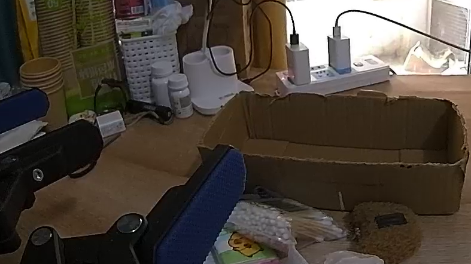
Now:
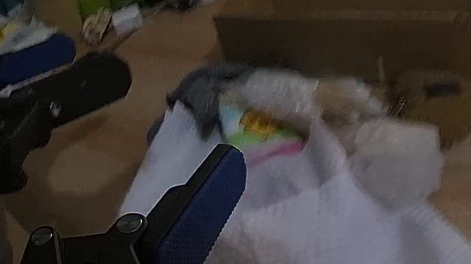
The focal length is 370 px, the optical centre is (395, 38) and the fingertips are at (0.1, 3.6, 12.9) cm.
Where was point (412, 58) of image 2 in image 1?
[366, 191]
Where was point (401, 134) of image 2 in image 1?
[357, 262]
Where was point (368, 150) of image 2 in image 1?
out of view
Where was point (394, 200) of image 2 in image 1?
out of view
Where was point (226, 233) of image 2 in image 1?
out of view
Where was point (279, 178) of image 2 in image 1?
out of view
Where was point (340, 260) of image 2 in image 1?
out of view
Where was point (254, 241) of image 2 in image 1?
out of view
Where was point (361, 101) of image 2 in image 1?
[325, 228]
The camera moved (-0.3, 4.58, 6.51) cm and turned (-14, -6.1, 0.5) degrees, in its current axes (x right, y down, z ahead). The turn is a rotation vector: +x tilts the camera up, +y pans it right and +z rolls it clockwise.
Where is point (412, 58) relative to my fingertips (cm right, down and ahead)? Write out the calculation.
Same point in image 1: (366, 191)
Lens distortion: too large to triangulate
Estimated depth ≈ 27.5 cm
Right of the camera = (x − centre x) × depth ÷ focal length = (412 − 395) × 27.5 ÷ 370 = 1.3 cm
Down from the camera = (y − centre y) × depth ÷ focal length = (58 − 38) × 27.5 ÷ 370 = 1.5 cm
From the fingertips = (right, down, depth) − fingertips = (1.3, 1.5, 27.5) − (0.1, 3.6, 12.9) = (1.2, -2.1, 14.6) cm
Is that point where the fingertips would close? no
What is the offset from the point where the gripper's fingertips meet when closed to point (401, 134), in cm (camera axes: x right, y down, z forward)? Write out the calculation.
Same point in image 1: (357, 262)
Lens distortion: too large to triangulate
Estimated depth ≈ 16.9 cm
Right of the camera = (x − centre x) × depth ÷ focal length = (401 − 395) × 16.9 ÷ 370 = 0.3 cm
Down from the camera = (y − centre y) × depth ÷ focal length = (134 − 38) × 16.9 ÷ 370 = 4.4 cm
From the fingertips = (right, down, depth) − fingertips = (0.3, 4.4, 16.9) − (0.1, 3.6, 12.9) = (0.2, 0.8, 4.0) cm
Is that point where the fingertips would close? no
